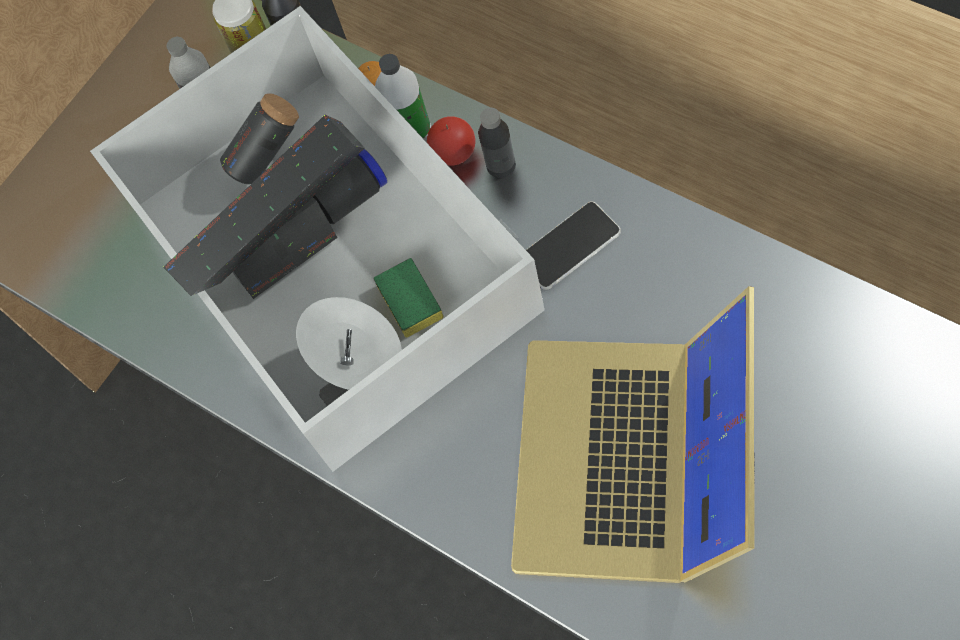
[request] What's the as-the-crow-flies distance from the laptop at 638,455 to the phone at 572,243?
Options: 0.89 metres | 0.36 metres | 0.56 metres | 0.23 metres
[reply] 0.36 metres
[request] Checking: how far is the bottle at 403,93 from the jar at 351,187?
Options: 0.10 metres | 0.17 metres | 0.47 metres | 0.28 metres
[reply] 0.17 metres
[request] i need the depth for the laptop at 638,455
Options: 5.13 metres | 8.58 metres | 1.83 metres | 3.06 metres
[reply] 1.83 metres
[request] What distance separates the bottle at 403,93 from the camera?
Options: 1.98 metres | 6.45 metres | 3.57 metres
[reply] 1.98 metres
